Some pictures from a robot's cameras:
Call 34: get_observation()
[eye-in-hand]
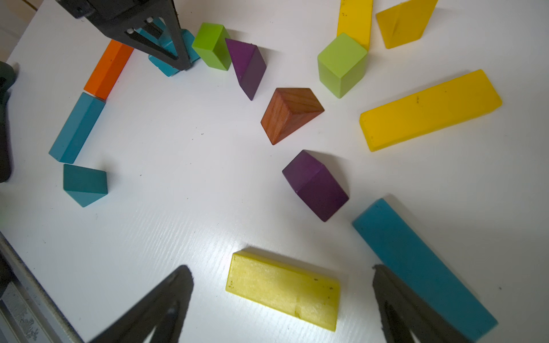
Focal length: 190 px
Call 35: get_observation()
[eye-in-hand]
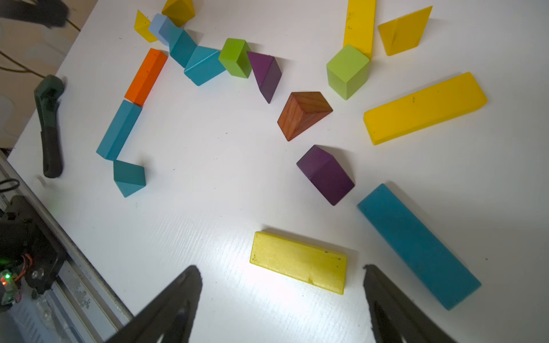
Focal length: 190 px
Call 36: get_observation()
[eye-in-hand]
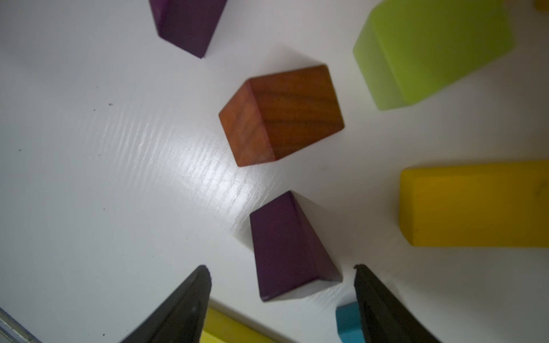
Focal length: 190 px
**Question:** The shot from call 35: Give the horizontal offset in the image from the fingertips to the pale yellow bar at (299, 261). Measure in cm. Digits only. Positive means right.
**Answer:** 1.8

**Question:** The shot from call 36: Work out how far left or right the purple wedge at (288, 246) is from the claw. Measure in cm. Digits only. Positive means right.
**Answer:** 0.4

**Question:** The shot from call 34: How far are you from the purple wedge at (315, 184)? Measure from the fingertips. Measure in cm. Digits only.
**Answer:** 7.1

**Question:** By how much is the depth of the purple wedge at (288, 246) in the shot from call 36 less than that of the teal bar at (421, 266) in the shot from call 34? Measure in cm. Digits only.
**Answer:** 3.8

